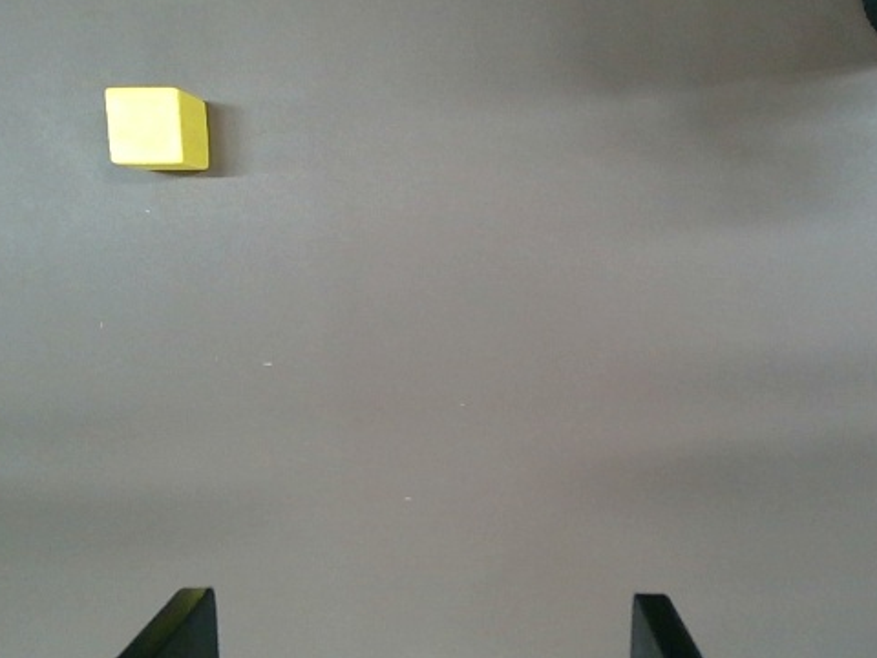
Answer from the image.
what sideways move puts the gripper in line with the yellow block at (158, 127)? left by 19.8 centimetres
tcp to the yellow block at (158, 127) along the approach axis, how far about 32.7 centimetres
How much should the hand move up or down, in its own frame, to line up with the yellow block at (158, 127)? up by 17.4 centimetres
